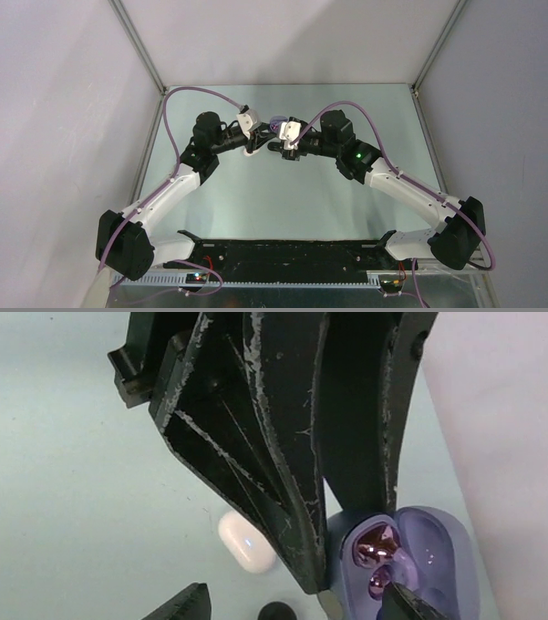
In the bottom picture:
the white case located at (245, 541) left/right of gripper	left
